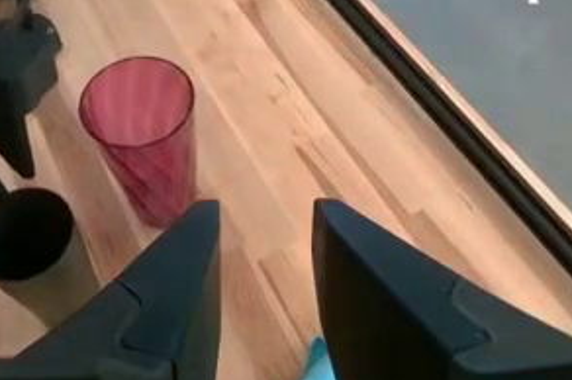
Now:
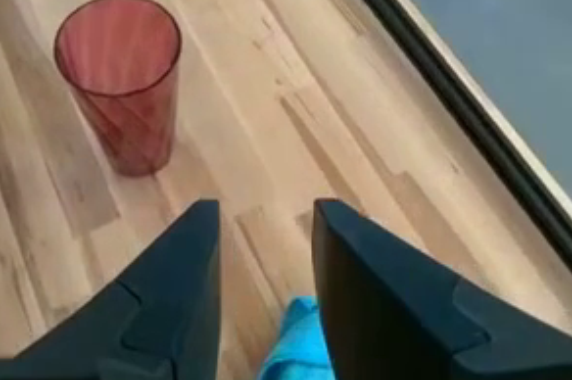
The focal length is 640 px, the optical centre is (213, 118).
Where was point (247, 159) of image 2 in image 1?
[267, 206]
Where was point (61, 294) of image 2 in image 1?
hidden
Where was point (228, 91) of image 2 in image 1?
[246, 143]
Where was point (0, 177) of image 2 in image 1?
hidden
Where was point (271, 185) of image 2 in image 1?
[291, 229]
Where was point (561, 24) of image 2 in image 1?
out of view
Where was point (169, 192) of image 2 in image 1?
hidden
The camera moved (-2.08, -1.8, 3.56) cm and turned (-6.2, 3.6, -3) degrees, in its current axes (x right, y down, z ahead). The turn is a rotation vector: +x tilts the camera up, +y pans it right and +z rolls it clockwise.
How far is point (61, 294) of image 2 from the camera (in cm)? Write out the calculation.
Match in image 1: hidden, so can't triangulate
Depth by eye: about 51.9 cm
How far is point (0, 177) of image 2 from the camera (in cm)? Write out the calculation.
Match in image 1: hidden, so can't triangulate
Depth by eye: about 57.2 cm
